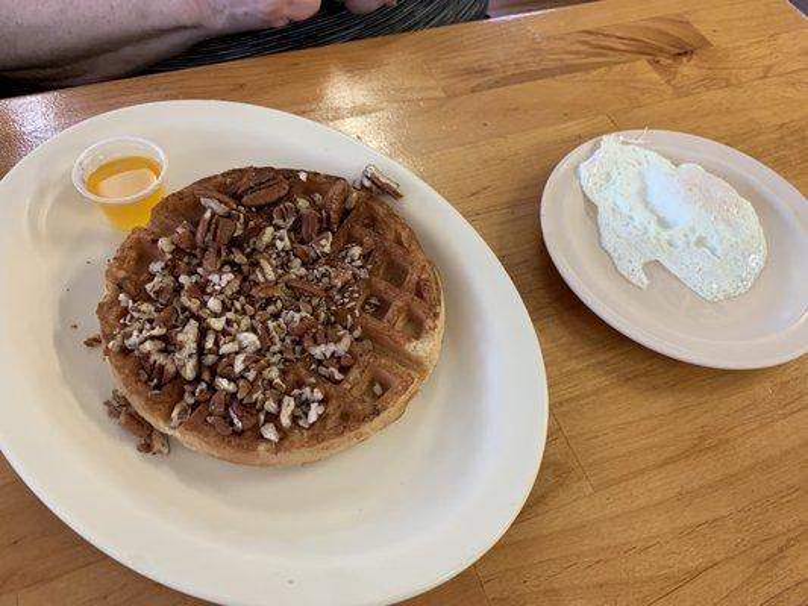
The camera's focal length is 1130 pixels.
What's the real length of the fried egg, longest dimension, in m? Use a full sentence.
The longest visible dimension of the fried egg is 0.122 m.
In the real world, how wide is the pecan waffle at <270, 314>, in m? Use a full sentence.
The width across the pecan waffle at <270, 314> works out to 0.174 m.
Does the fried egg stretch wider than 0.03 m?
yes
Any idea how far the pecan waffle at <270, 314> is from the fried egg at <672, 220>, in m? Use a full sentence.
The segment joining the pecan waffle at <270, 314> and the fried egg at <672, 220> has a length of 0.246 m.
